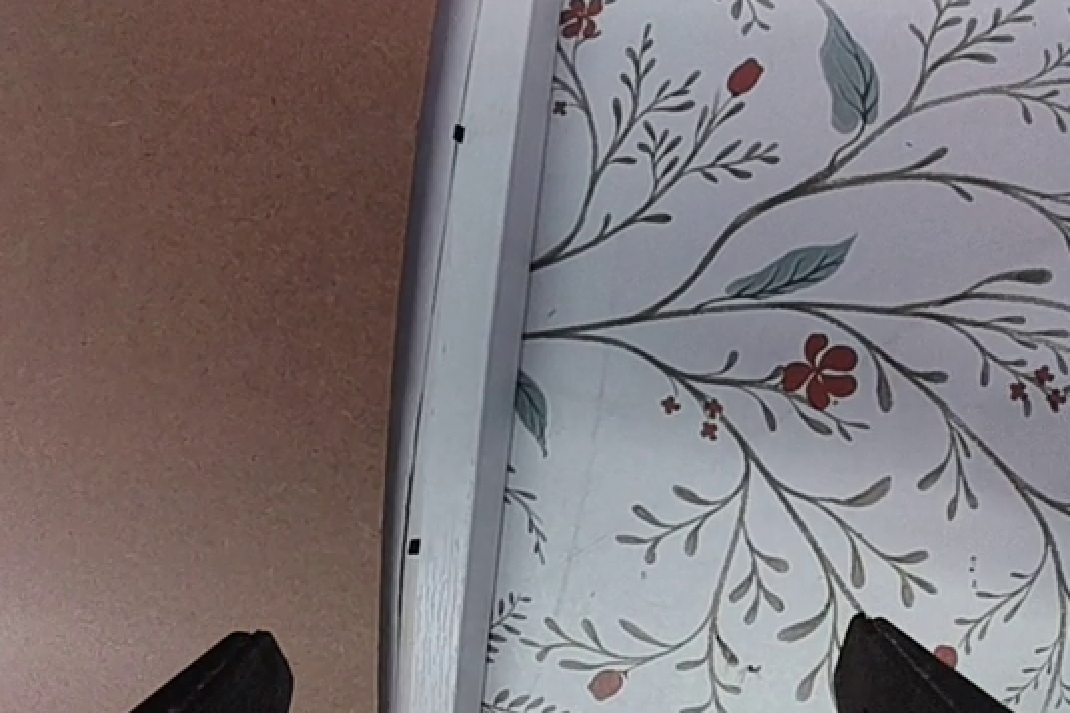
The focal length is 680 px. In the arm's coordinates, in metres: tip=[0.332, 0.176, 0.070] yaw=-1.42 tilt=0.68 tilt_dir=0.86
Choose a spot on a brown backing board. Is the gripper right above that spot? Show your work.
Brown backing board: pixel (165, 73)
Spot straight below the gripper: (685, 563)
Error right in the image ~ -0.121 m
Error up in the image ~ 0.128 m
Image right, in the arm's axes = (cos(yaw), sin(yaw)) = (cos(-1.42), sin(-1.42)) = (0.150, -0.989)
Image up, in the arm's axes = (-sin(yaw), cos(yaw)) = (0.989, 0.150)
Move = error right * image right + error up * image up = -0.121 * (0.150, -0.989) + 0.128 * (0.989, 0.150) = (0.108, 0.139) m
Target = tip + move = (0.332, 0.176) + (0.108, 0.139) = (0.440, 0.315) m
Length of the move = sqrt(0.108**2 + 0.139**2) = 0.176 m
Lined up (within 0.02 m)? 0.176 >= 0.02, so no
